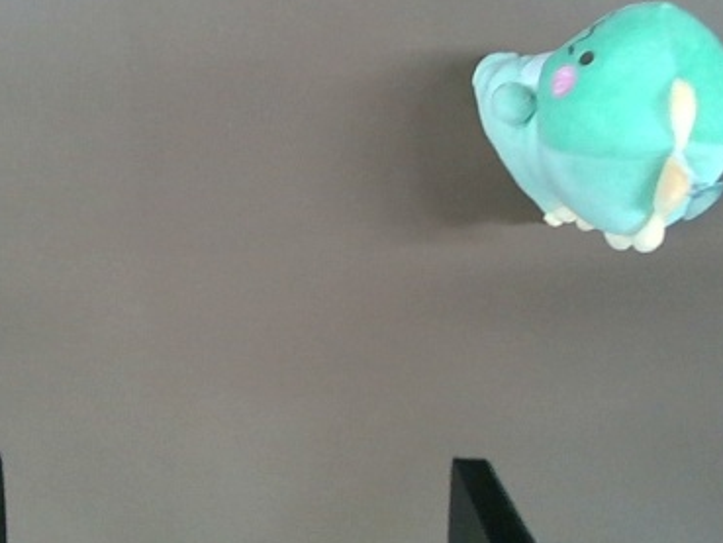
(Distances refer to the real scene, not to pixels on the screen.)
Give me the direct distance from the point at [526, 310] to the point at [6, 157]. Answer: about 420 mm
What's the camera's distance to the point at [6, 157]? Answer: about 544 mm
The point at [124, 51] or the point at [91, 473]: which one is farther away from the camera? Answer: the point at [91, 473]
